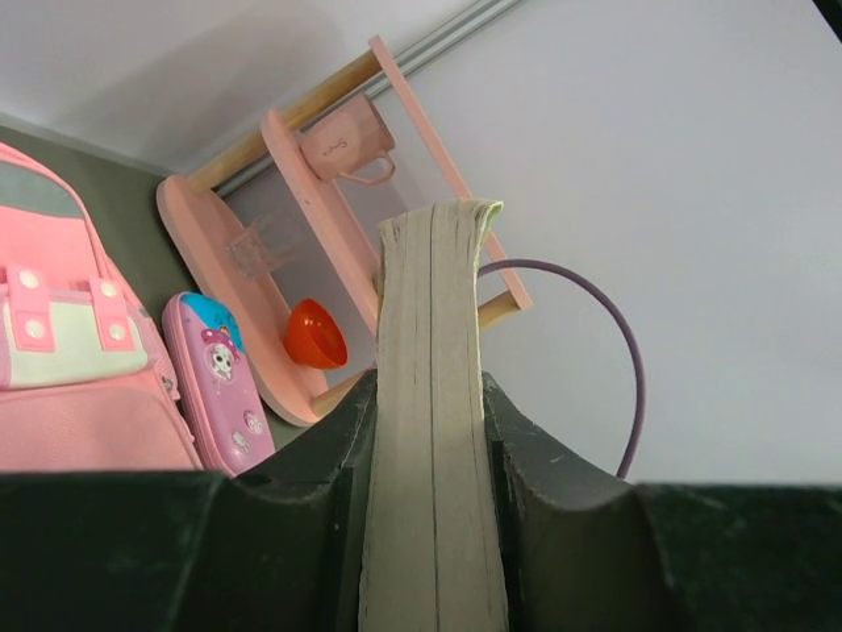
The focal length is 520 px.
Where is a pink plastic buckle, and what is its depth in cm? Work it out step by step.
Position in the image: (107, 295)
Opposite edges: (95, 318), (127, 311)
Span in the image = √((127 − 95)² + (318 − 311)²) = 33 px
Physical span ≈ 2.4 cm
Distance = focal length × physical span / span in the image = 520 × 2.4 / 33 = 37.8 cm
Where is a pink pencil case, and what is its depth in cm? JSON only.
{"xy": [224, 408], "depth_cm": 52.4}
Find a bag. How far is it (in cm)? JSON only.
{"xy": [88, 387], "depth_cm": 33.3}
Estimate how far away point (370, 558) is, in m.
0.096
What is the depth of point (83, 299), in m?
0.357
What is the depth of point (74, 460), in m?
0.298
